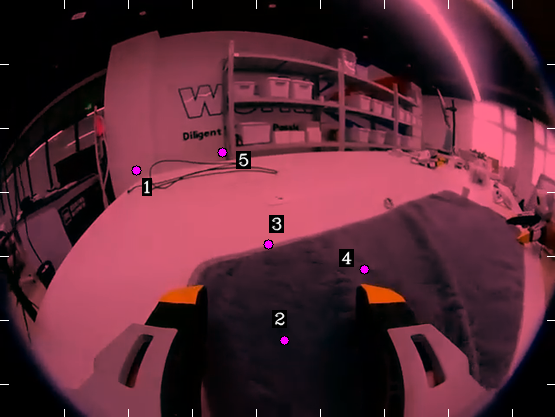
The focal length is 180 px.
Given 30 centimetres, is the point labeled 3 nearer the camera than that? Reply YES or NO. YES
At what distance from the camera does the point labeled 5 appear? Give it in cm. 240.9
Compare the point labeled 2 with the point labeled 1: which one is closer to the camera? point labeled 2
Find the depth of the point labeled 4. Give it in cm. 17.5
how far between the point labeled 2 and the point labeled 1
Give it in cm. 253.8
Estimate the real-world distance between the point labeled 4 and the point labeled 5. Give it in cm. 255.2
